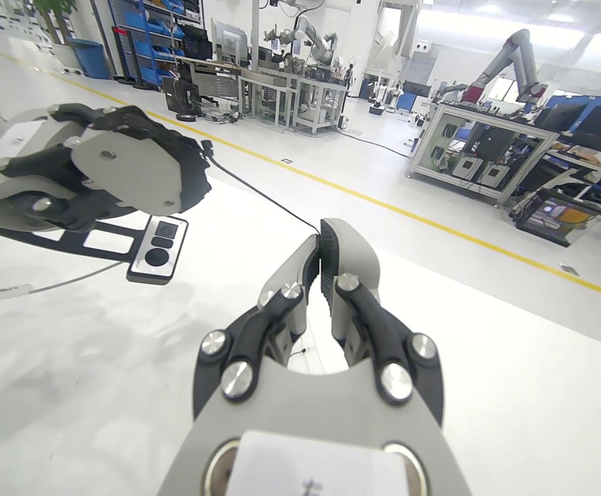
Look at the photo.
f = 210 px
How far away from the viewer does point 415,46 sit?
479.5 cm
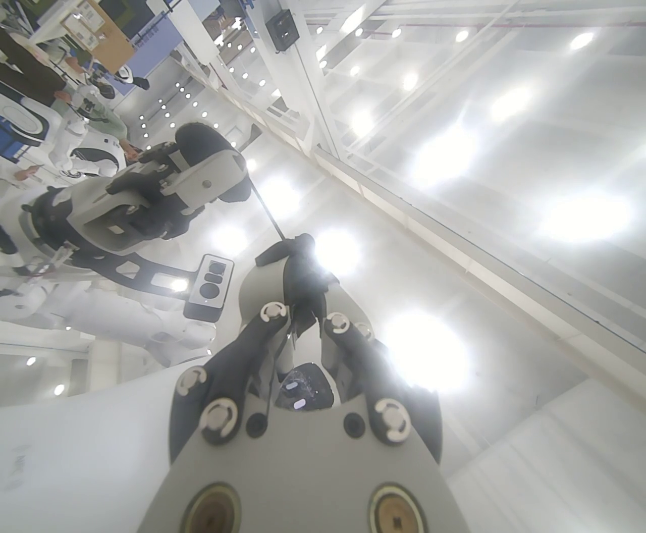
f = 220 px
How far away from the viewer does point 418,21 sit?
493.0 cm
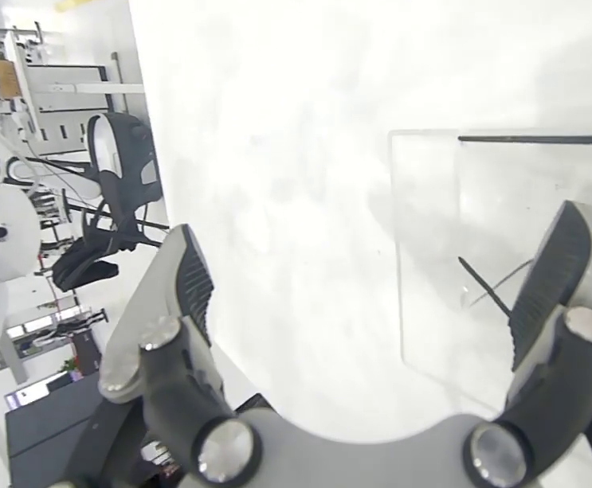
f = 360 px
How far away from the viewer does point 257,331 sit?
35.8 cm
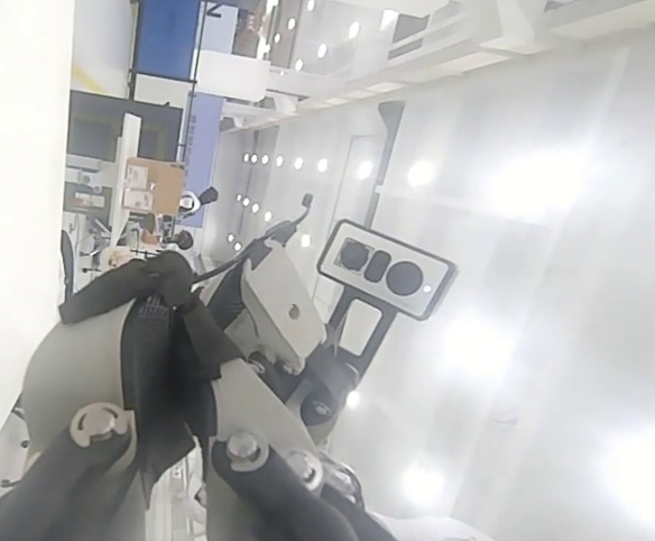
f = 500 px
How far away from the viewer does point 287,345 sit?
18.4 cm
